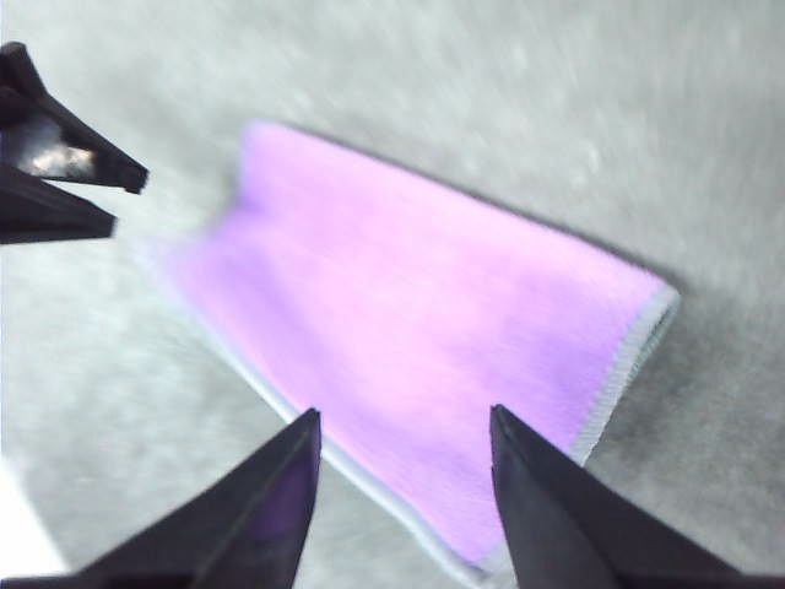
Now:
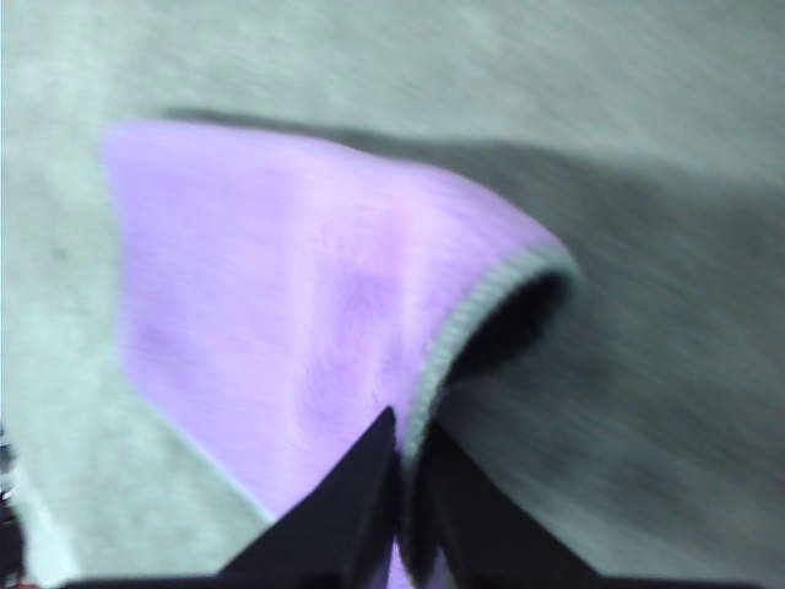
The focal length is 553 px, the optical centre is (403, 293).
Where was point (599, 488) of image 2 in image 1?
[613, 435]
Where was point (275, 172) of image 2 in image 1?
[408, 198]
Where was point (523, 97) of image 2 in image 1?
[609, 201]
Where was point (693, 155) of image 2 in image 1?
[706, 257]
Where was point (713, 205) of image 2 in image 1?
[712, 285]
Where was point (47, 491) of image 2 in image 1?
[3, 422]
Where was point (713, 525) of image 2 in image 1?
[681, 459]
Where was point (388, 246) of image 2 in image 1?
[497, 264]
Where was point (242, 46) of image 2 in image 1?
[388, 106]
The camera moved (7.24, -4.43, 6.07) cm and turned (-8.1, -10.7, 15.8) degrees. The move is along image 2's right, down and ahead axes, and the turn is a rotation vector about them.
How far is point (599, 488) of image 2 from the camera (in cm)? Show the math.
In image 1: (613, 435)
Lens distortion: small
Corrected for the turn = (613, 435) rotated by (8.1, 10.7, -15.8) degrees = (759, 283)
Disparity in y = 283 − 488 = -205 px
Pixels from centre = 283 − 293 = -10 px
Depth = (focal length × move down − pixels from centre × move ahead) ÷ disparity = (553 × (-4.43) − (-10) × 6.07) ÷ (-205) = (-2449.79 − (-60.7)) ÷ (-205) = -2389.09 ÷ (-205) = 11.7 cm
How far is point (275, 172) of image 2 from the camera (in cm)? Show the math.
In image 1: (408, 198)
Lens distortion: small
Corrected for the turn = (408, 198) rotated by (8.1, 10.7, -15.8) degrees = (475, 101)
Disparity in x = 475 − 275 = 200 px
Pixels from centre = 475 − 403 = 72 px
Depth = (focal length × move right − pixels from centre × move ahead) ÷ disparity = (553 × 7.24 − 72 × 6.07) ÷ 200 = (4003.72 − 437.04) ÷ 200 = 3566.68 ÷ 200 = 17.8 cm
